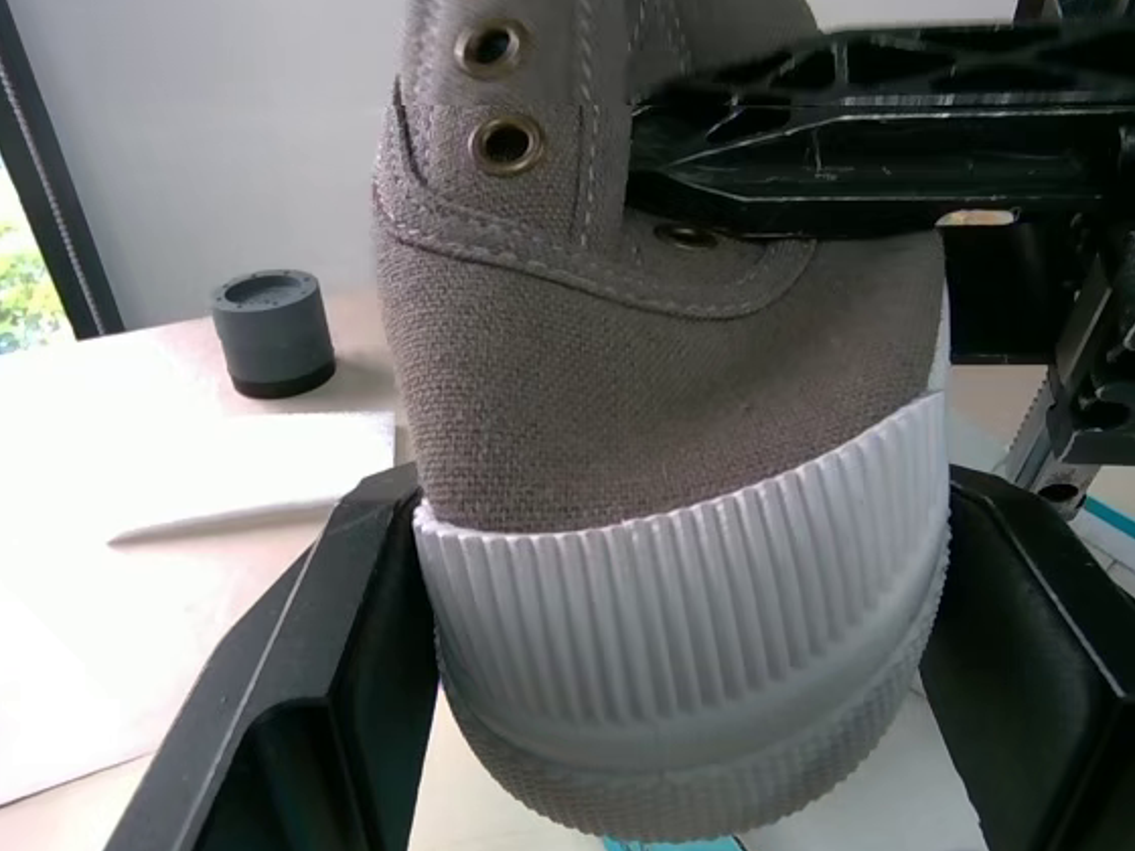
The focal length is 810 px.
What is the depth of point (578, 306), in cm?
7.1
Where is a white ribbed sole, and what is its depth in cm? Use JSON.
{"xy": [669, 677], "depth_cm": 6.8}
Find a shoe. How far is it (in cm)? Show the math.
Position in the image: (677, 428)
Edges: (404, 397), (943, 397)
Span in pixels = 943 - 404 = 539 px
True span: about 5.1 cm
Distance from the camera = focal length * true span / span in pixels = 810 * 5.1 / 539 = 7.7 cm
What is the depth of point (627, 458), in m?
0.070
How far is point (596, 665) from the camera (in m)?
0.069
